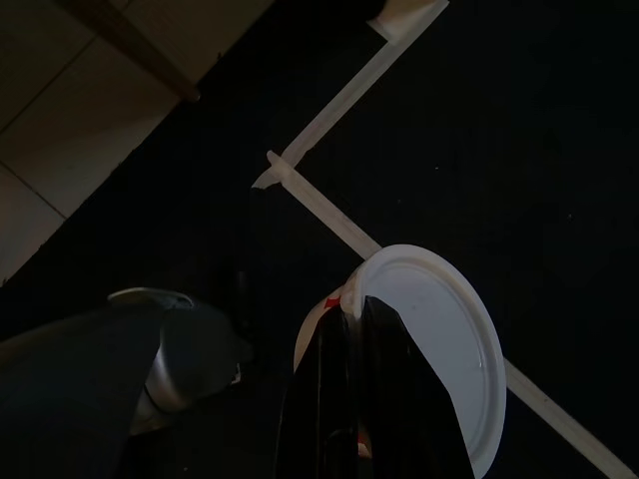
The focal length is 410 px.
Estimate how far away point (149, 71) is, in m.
0.564
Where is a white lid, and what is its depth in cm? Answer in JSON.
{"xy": [440, 308], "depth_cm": 13.5}
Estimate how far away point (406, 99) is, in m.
0.683
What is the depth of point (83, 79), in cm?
68.2
